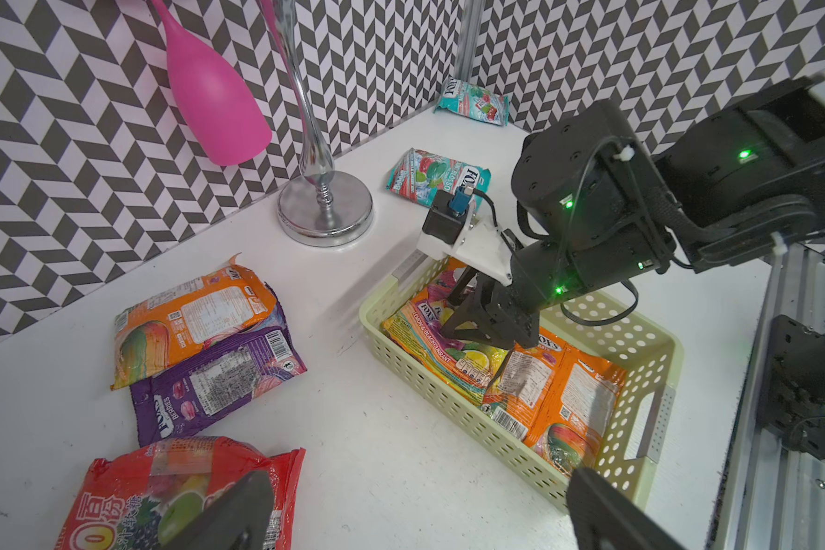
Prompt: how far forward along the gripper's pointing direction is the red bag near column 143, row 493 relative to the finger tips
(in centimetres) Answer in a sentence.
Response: The approach-axis offset between the TCP and the red bag near column 143, row 493 is 9.6 cm.

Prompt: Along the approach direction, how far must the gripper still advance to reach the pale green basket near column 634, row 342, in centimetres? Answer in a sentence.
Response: For the fingertips to be even with the pale green basket near column 634, row 342, the arm must advance 23.8 cm.

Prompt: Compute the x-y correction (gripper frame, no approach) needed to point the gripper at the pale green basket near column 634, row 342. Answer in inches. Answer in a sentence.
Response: The sideways and vertical offset from the gripper's axis to the pale green basket near column 634, row 342 is 10.5 in to the right and 4.6 in down.

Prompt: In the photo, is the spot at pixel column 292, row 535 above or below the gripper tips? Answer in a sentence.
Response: The spot at pixel column 292, row 535 appears below the gripper tips in the photo.

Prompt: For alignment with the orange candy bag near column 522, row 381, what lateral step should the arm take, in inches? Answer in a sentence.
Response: The lateral move that lines the hand up with the orange candy bag near column 522, row 381 is 5.4 in to the right.

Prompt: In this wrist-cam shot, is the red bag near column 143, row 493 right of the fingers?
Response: no

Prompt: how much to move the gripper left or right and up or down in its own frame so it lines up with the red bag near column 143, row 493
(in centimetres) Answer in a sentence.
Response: In gripper coordinates, pointing the fingers straight at the red bag near column 143, row 493 calls for a shift of 21.1 cm to the left and 15.8 cm down.

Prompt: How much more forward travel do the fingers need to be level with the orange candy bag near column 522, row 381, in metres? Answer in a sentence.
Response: Depth-wise, along the approach, the orange candy bag near column 522, row 381 lies in front of the fingers by 0.217 m.

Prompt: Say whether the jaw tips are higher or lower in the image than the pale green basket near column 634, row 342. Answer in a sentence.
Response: In the image, the jaw tips appear lower than the pale green basket near column 634, row 342.

